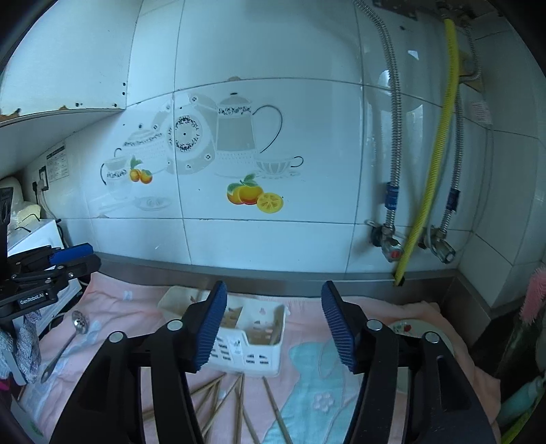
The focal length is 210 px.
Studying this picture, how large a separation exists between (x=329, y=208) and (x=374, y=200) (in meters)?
0.085

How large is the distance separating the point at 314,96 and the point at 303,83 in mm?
28

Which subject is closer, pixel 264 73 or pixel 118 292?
pixel 264 73

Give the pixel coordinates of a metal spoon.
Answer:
(66,342)

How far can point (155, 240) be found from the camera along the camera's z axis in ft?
1.378

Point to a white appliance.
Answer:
(30, 236)

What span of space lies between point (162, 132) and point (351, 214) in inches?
14.93

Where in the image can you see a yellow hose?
(428, 192)

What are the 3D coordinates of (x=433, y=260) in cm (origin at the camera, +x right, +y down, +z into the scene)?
(36.6, 6.5, 37.3)

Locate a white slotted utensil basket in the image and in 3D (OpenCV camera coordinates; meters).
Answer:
(252, 345), at (-0.027, 0.158, 0.263)

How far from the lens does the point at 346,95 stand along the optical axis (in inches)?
10.63

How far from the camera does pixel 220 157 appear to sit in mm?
335

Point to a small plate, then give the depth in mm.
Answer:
(405, 328), 350 mm

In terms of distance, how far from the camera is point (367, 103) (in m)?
0.271

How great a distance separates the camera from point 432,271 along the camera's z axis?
37.9 cm

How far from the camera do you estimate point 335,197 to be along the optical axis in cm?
34.5

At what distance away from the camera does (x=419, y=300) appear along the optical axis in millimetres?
386

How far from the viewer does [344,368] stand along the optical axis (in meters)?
0.315

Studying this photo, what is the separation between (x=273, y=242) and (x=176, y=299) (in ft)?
0.672

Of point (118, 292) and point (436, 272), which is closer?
point (436, 272)

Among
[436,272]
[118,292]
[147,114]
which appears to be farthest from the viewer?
[118,292]

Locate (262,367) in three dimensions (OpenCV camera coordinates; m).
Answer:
(-0.016, 0.221, 0.293)
